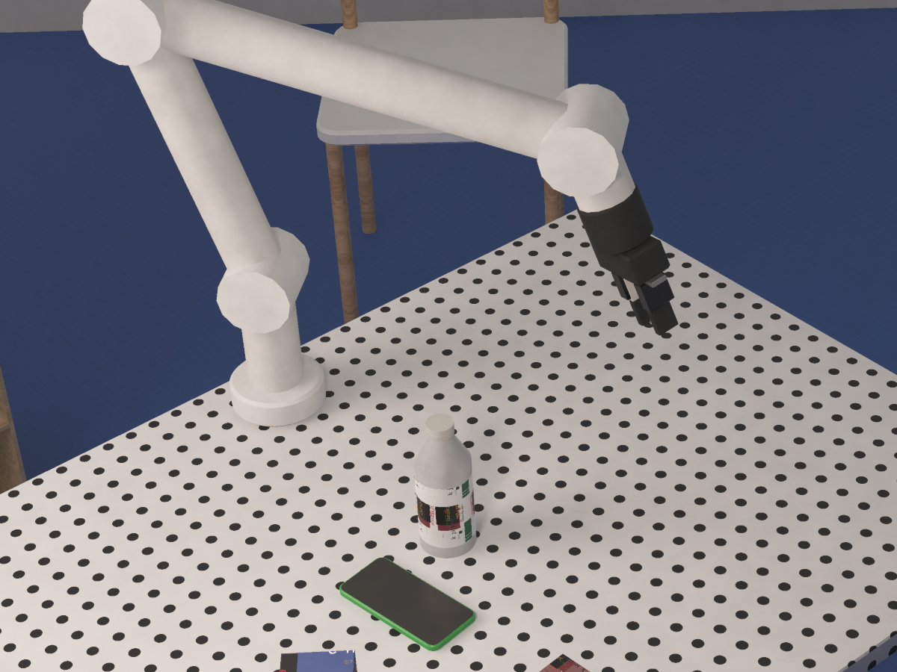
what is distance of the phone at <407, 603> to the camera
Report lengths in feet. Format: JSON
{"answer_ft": 7.0}
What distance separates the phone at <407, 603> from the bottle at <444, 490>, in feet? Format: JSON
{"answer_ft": 0.4}
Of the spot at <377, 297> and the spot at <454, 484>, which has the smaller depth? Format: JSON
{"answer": "spot at <454, 484>"}
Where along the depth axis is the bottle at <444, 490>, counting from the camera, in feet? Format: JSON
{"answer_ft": 7.0}
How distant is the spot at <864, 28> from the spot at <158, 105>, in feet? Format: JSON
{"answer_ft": 9.4}
